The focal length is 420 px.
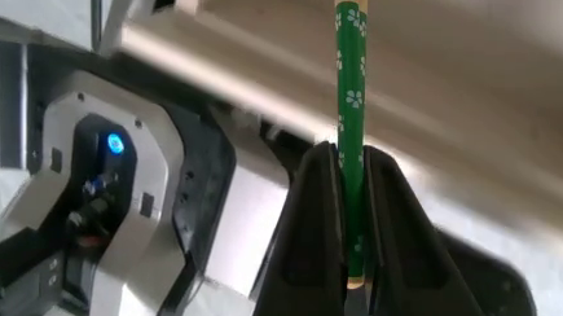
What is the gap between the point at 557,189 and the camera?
278 millimetres

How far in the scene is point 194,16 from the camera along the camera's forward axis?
33.3cm

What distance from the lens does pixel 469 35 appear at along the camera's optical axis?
0.40 meters

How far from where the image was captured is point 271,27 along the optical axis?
1.169 ft

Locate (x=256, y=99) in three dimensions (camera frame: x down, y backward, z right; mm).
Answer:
(-38, -277, -15)

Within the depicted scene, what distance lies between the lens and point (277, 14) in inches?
15.26

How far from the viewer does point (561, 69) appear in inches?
14.70

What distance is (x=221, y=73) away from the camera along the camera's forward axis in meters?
0.28

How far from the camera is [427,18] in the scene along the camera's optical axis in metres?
0.40

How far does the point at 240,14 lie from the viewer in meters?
0.36

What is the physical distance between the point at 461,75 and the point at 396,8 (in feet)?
0.31

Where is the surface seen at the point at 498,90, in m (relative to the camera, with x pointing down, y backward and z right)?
(-0.068, -0.405, 0.216)

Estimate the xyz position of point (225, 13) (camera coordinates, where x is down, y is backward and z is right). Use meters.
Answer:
(-0.117, -0.350, -0.044)

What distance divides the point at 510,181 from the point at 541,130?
12.2cm

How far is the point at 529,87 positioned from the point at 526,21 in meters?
0.06
